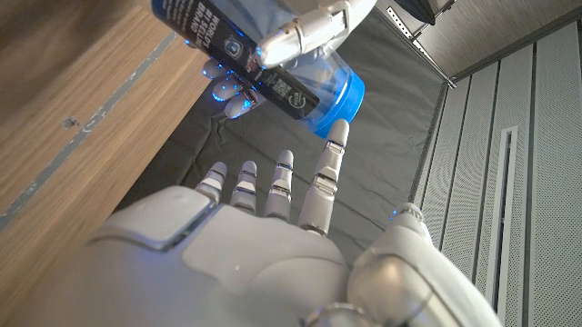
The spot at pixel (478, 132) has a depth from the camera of 1.458 m.
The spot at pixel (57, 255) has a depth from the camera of 0.347 m.
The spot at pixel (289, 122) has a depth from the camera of 0.658 m.
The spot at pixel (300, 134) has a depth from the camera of 0.668 m.
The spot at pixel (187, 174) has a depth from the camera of 0.524 m.
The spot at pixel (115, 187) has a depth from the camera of 0.407 m.
